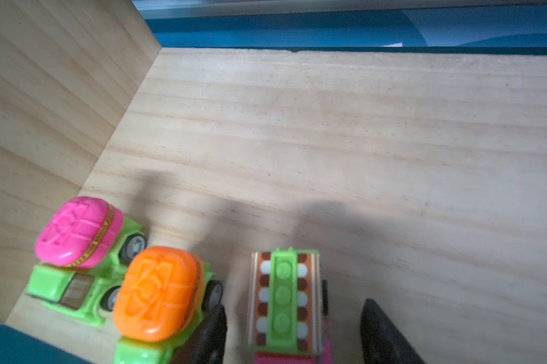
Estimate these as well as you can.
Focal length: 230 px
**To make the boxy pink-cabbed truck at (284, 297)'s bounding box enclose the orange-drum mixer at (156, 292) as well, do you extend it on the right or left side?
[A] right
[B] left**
B

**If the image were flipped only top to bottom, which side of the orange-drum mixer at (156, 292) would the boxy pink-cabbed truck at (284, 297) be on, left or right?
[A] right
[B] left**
A

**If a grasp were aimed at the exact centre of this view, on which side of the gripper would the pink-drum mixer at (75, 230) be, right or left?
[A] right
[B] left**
B

